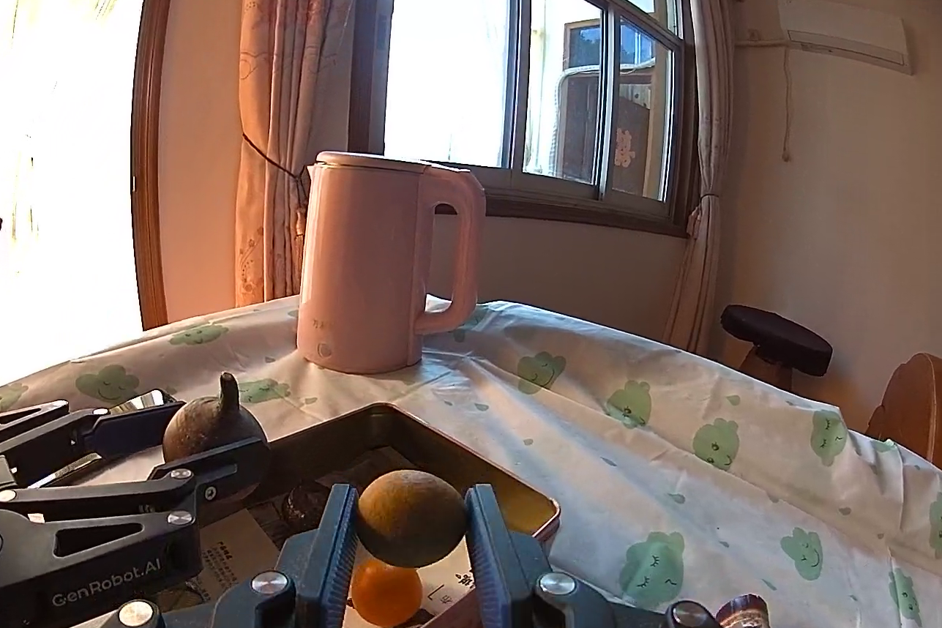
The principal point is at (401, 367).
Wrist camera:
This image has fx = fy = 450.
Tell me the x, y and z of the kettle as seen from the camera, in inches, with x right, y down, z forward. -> (-1.7, -2.4, 17.1)
